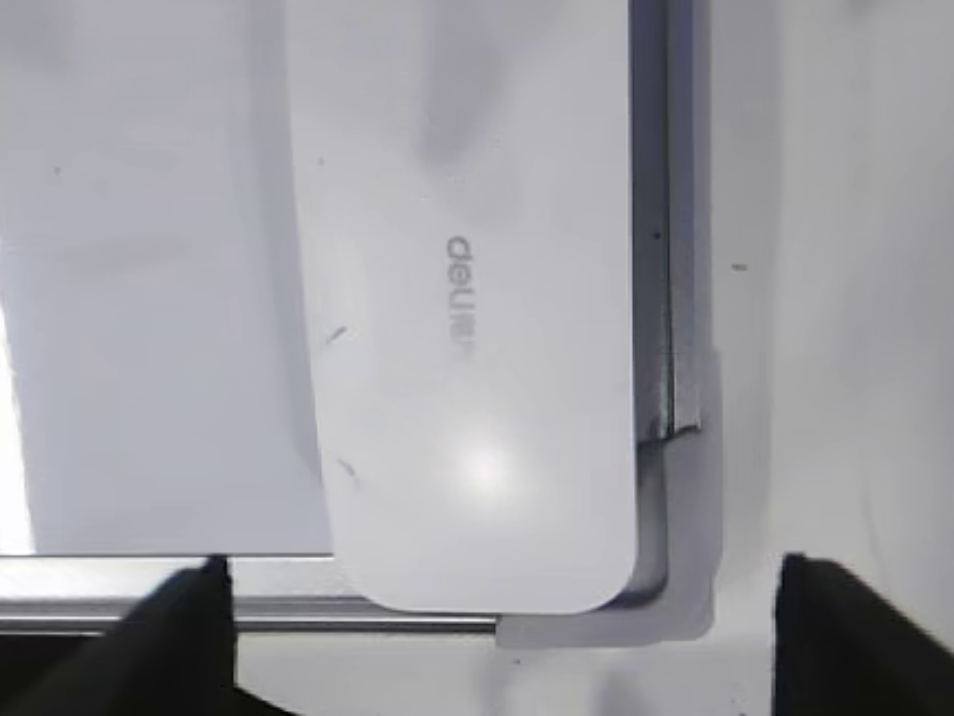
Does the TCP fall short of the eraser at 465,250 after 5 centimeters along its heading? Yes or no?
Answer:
yes
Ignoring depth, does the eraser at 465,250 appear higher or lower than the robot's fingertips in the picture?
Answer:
higher
